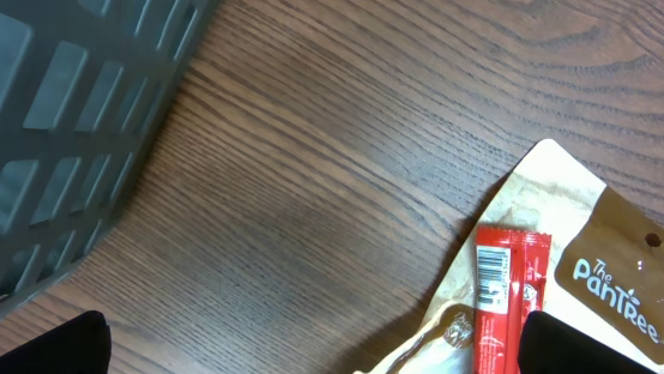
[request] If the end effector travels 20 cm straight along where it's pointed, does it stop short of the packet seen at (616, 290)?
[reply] No
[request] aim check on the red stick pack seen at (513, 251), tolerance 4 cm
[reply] No
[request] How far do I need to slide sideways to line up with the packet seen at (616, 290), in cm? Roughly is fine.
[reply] right by 16
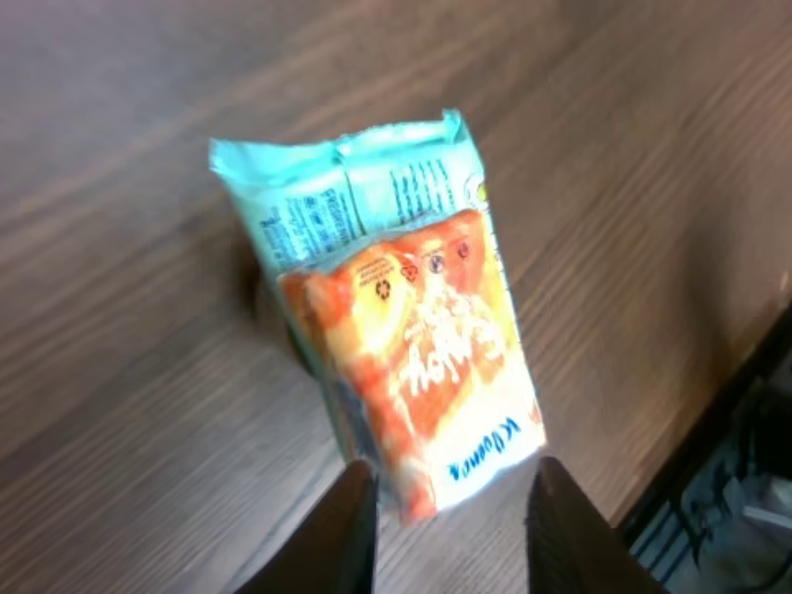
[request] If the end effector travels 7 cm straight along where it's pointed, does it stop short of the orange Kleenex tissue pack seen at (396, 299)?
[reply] No
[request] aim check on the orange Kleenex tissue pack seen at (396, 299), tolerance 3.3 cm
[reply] Yes
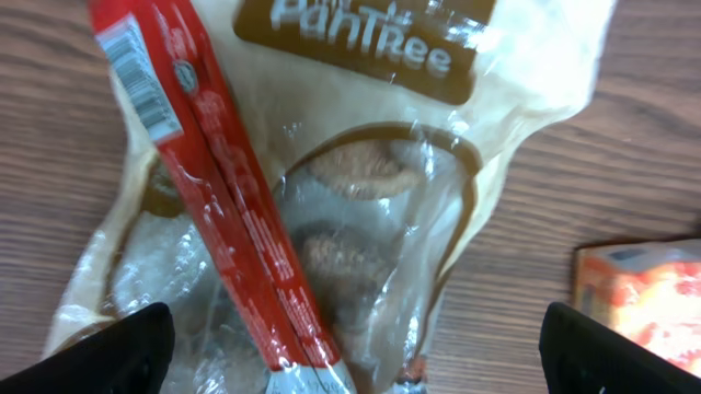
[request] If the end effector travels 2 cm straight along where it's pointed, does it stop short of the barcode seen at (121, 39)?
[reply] Yes
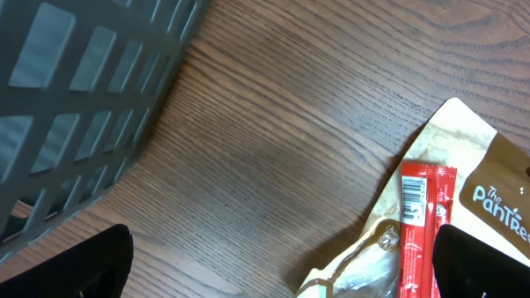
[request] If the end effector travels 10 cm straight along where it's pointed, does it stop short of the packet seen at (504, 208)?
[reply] No
